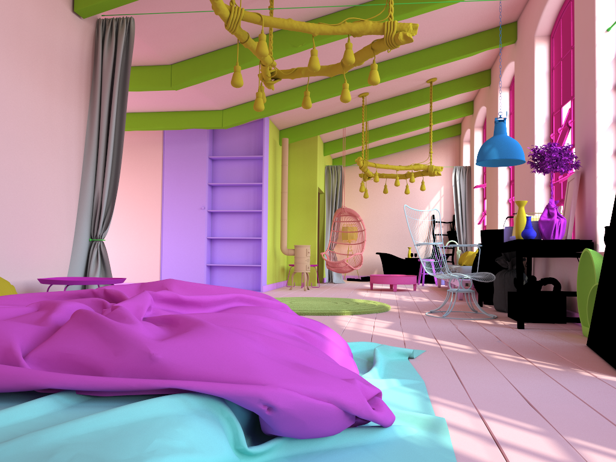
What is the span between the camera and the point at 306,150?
11.3m

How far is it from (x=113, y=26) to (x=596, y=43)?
4370mm

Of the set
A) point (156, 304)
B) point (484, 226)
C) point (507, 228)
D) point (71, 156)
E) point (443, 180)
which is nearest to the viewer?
point (156, 304)

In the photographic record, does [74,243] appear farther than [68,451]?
Yes

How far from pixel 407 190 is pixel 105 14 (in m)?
6.43

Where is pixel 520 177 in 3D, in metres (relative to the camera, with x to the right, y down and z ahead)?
(3.02, -0.85, 7.57)

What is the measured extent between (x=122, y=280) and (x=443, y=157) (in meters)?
11.6

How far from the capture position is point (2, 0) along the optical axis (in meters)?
3.66

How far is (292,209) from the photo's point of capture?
37.0 ft

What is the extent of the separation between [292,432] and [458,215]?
11.1 meters

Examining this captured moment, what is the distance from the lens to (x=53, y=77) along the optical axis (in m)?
4.23

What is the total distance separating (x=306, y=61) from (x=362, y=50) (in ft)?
9.96

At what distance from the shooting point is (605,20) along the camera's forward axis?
4862mm

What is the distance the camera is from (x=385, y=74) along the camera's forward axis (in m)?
8.11

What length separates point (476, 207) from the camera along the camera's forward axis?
461 inches

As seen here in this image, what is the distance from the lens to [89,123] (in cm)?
471

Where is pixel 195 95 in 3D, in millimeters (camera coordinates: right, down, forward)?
(-1626, -2047, 7734)

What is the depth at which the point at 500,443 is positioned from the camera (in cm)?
185

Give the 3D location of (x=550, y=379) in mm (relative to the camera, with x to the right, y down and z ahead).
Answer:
(1295, 758, 2846)

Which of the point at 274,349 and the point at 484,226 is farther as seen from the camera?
the point at 484,226

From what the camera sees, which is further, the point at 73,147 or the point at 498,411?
the point at 73,147

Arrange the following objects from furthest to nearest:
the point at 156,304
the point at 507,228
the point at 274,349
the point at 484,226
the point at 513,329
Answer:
the point at 484,226 → the point at 507,228 → the point at 513,329 → the point at 156,304 → the point at 274,349

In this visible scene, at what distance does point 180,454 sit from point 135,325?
0.51 m
